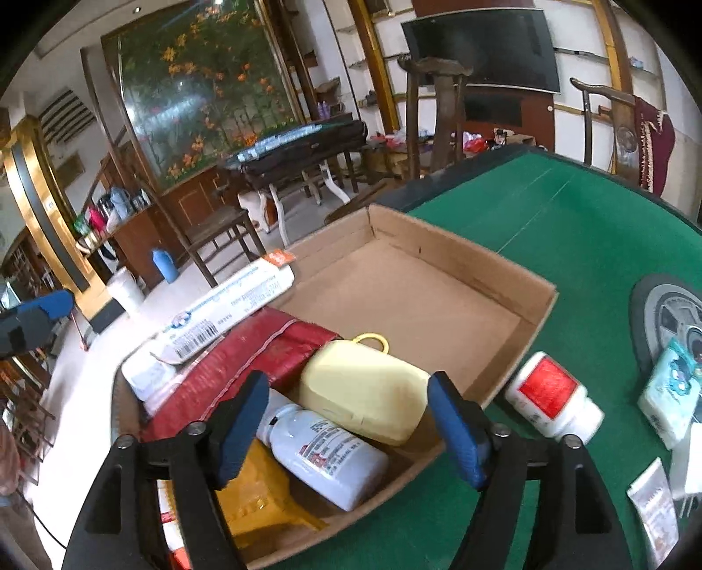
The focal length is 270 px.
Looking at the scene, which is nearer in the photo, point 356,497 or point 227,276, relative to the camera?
point 356,497

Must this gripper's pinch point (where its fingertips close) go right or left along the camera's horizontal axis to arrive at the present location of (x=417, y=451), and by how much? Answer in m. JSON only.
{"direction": "right", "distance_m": 0.036}

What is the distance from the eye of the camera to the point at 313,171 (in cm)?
191.8

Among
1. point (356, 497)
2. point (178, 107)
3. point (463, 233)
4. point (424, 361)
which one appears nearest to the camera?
point (356, 497)

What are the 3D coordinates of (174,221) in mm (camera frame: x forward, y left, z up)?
(1173, 921, 435)

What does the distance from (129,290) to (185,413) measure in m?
2.615

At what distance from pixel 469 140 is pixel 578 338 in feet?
7.431

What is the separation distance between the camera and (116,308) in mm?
1960

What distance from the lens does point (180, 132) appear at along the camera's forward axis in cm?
186.5

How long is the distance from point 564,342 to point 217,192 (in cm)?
260.8

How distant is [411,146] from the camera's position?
57.6cm

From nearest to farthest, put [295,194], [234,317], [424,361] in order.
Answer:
[424,361] → [234,317] → [295,194]

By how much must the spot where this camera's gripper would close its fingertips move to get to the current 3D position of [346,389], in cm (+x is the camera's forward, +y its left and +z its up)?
(0.8, 0.1, -0.9)

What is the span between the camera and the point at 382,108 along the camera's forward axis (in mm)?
2223

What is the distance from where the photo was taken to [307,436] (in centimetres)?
11.0

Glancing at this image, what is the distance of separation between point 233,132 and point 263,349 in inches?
117.27

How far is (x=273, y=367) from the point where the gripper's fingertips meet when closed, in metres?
0.056

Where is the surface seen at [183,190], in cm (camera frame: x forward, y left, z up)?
(211.4, 160.2, 110.0)

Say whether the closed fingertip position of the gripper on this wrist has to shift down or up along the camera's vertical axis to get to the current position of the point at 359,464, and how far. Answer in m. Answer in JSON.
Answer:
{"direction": "down", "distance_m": 0.032}

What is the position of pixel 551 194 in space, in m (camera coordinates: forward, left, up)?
(0.287, -0.299, 0.160)

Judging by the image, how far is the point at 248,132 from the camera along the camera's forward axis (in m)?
2.338

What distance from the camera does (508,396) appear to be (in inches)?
4.53

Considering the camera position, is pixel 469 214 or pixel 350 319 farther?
pixel 469 214

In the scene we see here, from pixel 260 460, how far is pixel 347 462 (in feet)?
0.161

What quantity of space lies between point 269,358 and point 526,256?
238mm

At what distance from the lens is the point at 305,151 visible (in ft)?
4.507

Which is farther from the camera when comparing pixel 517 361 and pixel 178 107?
pixel 178 107
